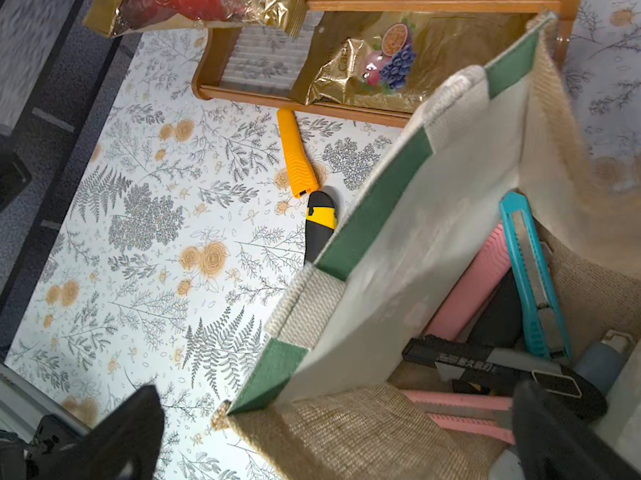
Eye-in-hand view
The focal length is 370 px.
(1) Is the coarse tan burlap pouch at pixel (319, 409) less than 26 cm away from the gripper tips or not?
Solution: yes
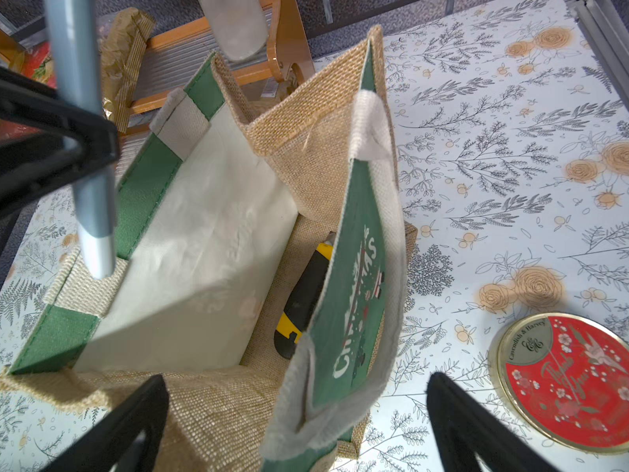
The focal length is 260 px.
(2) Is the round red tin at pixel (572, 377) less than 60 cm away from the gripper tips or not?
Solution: yes
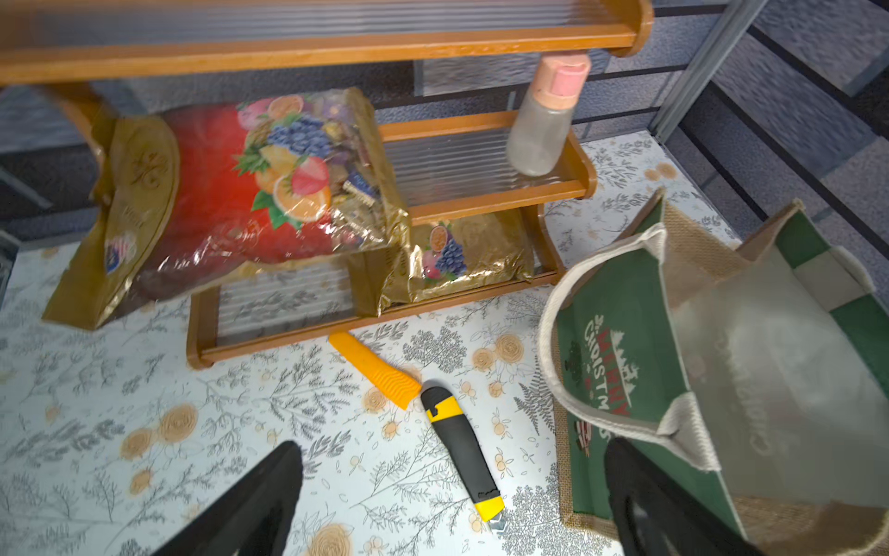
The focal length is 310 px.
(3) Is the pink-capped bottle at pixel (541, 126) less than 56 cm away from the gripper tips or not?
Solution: yes
